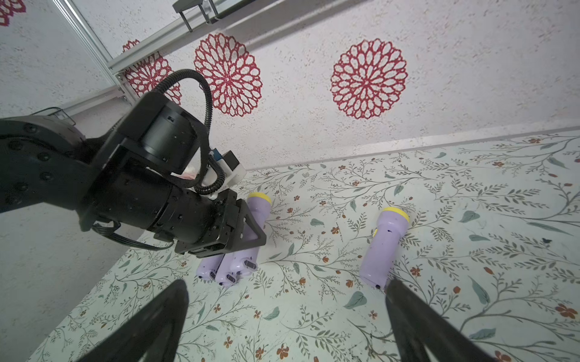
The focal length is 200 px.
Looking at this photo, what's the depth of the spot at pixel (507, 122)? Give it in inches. 17.9
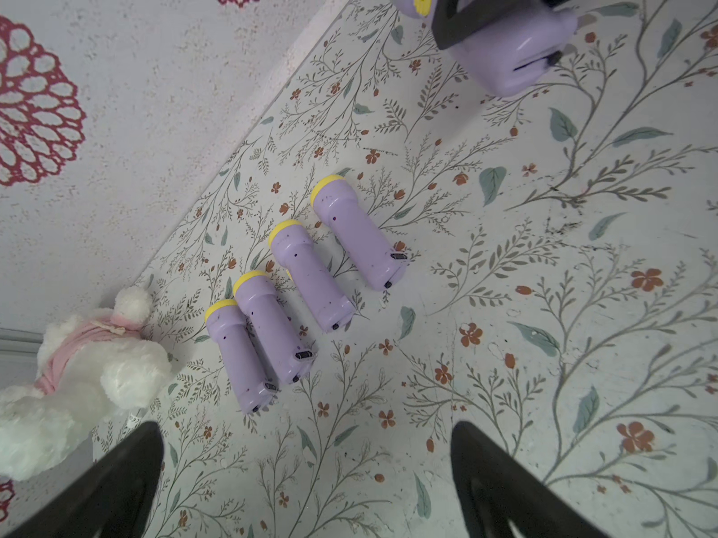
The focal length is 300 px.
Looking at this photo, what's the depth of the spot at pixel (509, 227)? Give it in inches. 10.1
